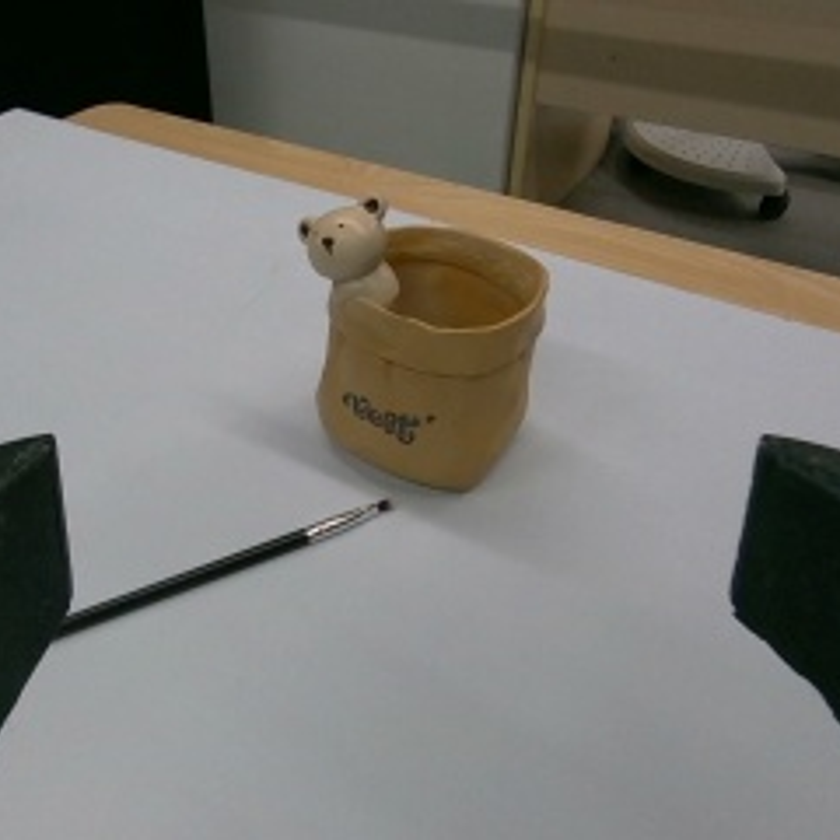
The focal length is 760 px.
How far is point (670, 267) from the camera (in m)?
0.45
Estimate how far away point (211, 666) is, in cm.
24.2
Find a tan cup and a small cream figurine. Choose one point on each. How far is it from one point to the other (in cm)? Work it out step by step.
Tan cup: at (421, 390), depth ≈ 26.5 cm
Small cream figurine: at (344, 236), depth ≈ 25.1 cm
Difference in the image plane ≈ 5.7 cm
Depth difference = 26.5 - 25.1 = 1.4 cm
Distance = sqrt(difference in the image plane^2 + depth difference^2) = sqrt(5.7^2 + 1.4^2) = 5.9 cm
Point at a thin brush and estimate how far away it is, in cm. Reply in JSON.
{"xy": [309, 533], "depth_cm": 28.0}
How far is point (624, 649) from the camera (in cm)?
24.2
